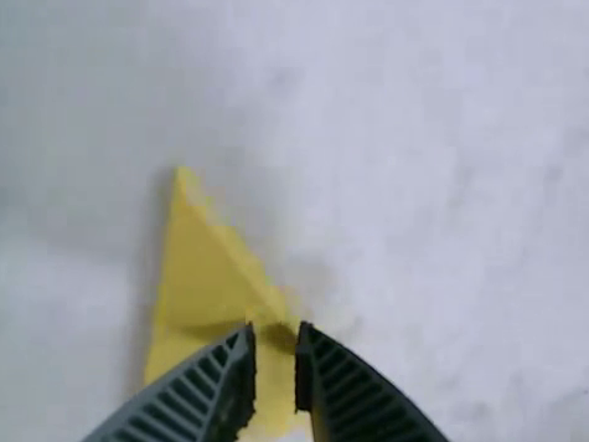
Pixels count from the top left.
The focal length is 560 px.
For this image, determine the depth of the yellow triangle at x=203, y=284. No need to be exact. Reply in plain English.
About 127mm.
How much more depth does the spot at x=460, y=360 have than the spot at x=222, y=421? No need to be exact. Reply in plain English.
Estimated 37mm.
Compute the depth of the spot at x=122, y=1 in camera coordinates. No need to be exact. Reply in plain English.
Roughly 100mm from the viewpoint.
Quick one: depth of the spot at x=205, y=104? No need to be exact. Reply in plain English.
Close to 109mm.
